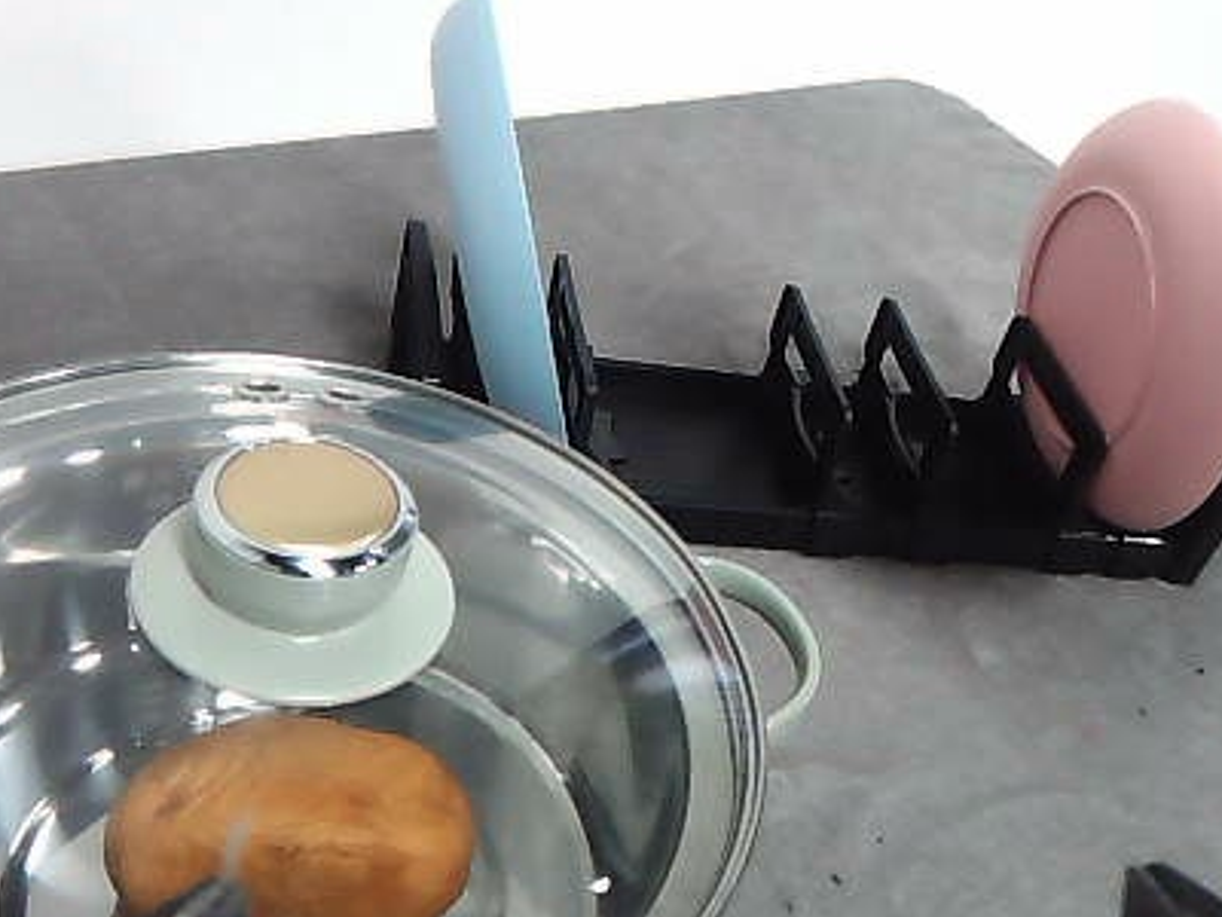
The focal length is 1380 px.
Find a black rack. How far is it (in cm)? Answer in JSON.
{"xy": [777, 456], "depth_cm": 68.8}
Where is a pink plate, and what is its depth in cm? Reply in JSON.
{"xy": [1144, 273], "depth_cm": 60.2}
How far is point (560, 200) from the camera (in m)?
0.836
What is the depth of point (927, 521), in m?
0.660
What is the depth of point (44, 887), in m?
0.392
